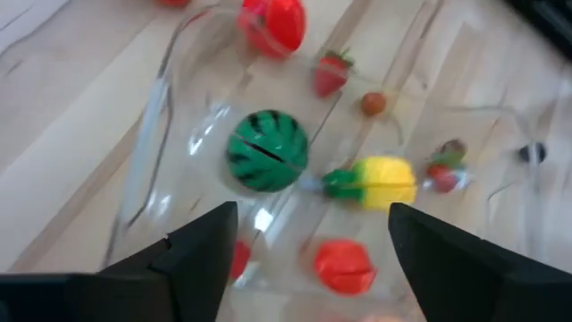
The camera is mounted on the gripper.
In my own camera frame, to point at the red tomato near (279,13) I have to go up.
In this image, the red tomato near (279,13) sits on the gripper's left.
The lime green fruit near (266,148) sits 0.103 meters from the gripper's fingertips.
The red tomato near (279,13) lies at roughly 0.232 meters from the camera.
